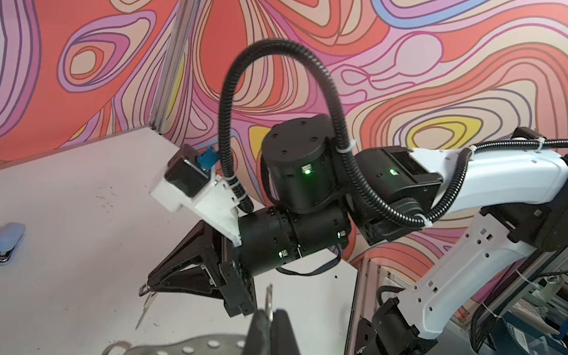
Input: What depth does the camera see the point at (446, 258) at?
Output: Approximately 48.9 cm
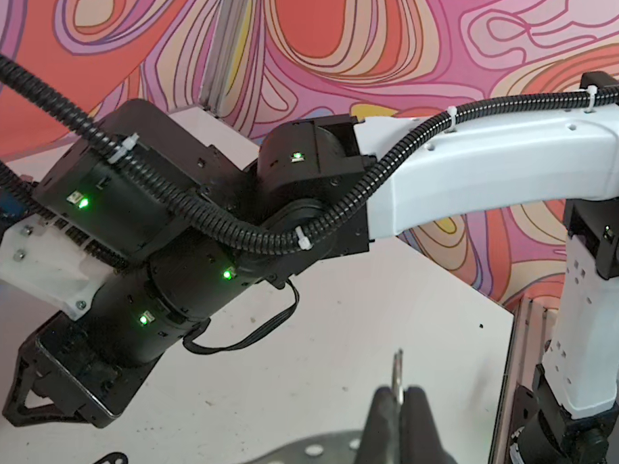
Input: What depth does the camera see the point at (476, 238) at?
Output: Approximately 81.3 cm
